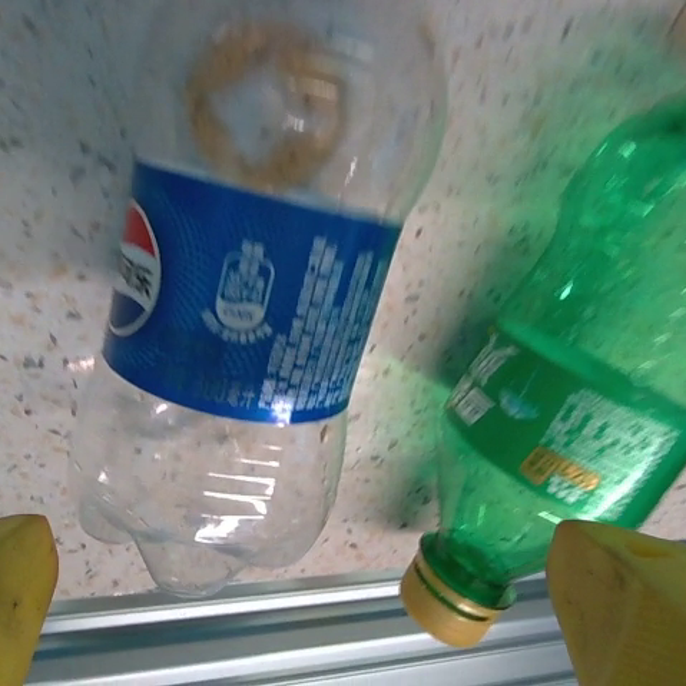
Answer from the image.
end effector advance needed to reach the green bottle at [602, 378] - 4.7 cm
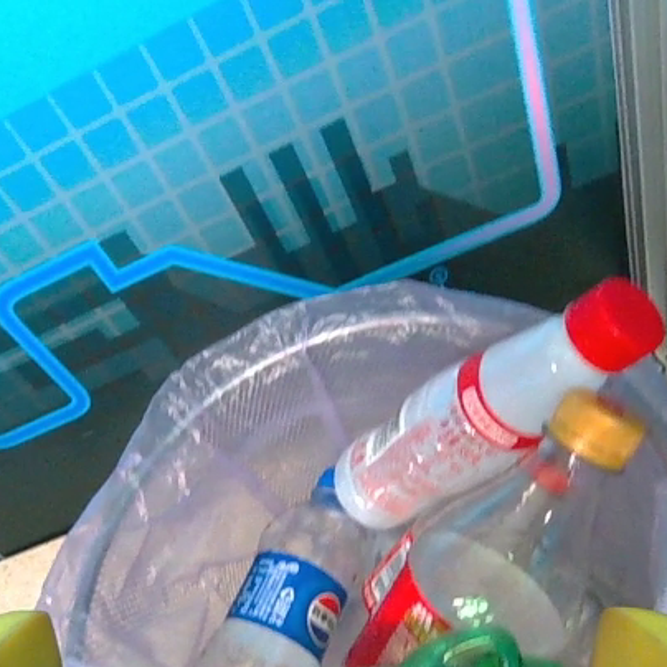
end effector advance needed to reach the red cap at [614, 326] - 14.2 cm
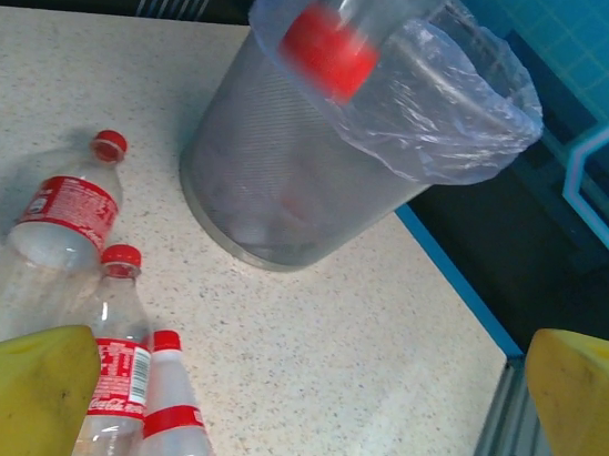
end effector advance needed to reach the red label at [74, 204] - 20.5 cm
